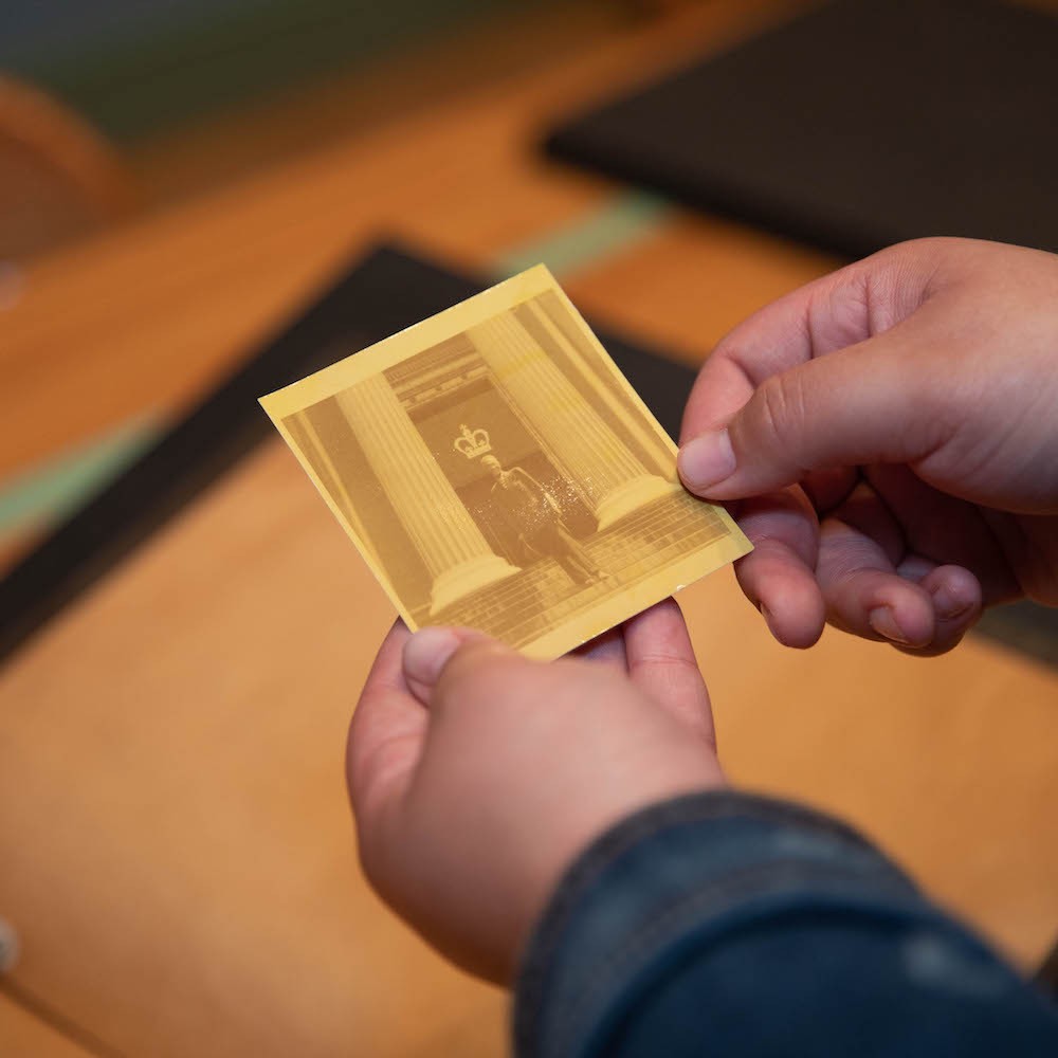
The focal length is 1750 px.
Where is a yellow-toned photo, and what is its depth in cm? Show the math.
Location: (503, 473)
Opposite edges: (312, 376), (701, 575)
Size in pixels = √((701 - 312)² + (575 - 376)²) = 437 px
Physical size ≈ 10.5 cm
Depth = focal length · physical size / size in pixels = 1750 · 10.5 / 437 = 42.0 cm
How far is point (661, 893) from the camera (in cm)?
30.7
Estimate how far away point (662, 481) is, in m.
0.424
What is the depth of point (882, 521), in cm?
46.6
